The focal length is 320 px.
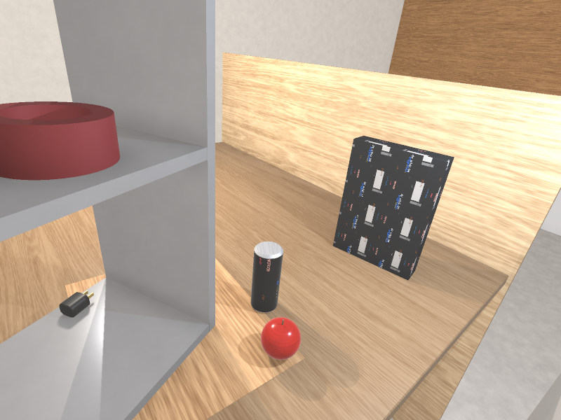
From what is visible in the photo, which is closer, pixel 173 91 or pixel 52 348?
pixel 173 91

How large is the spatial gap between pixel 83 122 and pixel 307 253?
0.611m

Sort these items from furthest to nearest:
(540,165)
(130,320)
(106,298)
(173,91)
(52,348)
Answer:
1. (540,165)
2. (106,298)
3. (130,320)
4. (52,348)
5. (173,91)

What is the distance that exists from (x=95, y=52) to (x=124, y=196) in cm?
21.2

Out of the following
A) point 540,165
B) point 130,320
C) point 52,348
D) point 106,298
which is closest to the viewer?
point 52,348

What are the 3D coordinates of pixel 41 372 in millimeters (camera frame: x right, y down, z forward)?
(-338, 230, 452)

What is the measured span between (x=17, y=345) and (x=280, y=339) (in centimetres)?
40.1

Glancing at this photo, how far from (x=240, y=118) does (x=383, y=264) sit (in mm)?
1030

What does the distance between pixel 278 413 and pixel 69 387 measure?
28.8 centimetres

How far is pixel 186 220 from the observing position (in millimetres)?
483

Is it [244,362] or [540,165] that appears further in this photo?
[540,165]

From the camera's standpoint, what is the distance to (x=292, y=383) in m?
0.490

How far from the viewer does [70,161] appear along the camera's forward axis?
28.6 centimetres

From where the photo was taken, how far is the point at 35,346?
48.7 cm

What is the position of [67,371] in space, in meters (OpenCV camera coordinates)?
(-0.304, 0.231, 0.457)

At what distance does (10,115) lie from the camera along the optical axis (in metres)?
0.311

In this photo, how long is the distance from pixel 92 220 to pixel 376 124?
86.4 centimetres

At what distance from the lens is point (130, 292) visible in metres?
0.607

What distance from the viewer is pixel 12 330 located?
1.737ft

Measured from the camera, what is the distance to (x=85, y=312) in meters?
0.555

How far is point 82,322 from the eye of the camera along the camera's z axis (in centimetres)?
53.6

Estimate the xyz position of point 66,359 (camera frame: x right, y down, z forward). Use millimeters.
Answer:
(-317, 221, 473)
